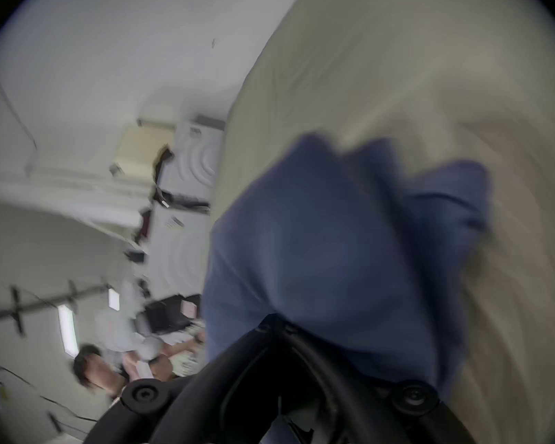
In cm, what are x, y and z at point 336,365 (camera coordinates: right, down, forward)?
(2.2, 5.3, 5.7)

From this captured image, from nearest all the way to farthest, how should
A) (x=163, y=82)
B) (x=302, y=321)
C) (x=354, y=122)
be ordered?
(x=302, y=321) → (x=354, y=122) → (x=163, y=82)

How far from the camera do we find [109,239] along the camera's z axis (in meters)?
1.904

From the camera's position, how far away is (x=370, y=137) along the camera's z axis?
0.320ft

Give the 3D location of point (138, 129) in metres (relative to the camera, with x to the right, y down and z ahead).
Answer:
(-1.156, -0.788, 1.247)

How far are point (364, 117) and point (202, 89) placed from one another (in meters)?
1.322

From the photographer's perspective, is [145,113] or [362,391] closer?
[362,391]

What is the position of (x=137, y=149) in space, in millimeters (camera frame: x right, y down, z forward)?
(-1107, -589, 1233)

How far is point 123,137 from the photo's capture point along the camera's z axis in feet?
3.937

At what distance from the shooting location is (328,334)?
77mm

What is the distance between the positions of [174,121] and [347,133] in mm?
1598

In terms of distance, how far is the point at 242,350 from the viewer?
7.0cm

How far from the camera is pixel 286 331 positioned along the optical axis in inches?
3.27

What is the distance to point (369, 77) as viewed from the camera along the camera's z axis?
0.315 feet

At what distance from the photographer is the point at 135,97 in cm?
94.7

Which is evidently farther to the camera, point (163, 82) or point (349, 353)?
point (163, 82)

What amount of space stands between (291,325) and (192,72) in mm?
1340

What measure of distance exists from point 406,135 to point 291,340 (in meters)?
0.111

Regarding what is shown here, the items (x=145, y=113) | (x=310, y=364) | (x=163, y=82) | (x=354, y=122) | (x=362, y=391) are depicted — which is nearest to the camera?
(x=362, y=391)

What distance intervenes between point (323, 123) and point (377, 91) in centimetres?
5.9

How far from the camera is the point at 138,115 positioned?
111.2cm

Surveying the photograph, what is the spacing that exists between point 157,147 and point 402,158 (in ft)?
5.455

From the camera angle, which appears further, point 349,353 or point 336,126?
point 336,126
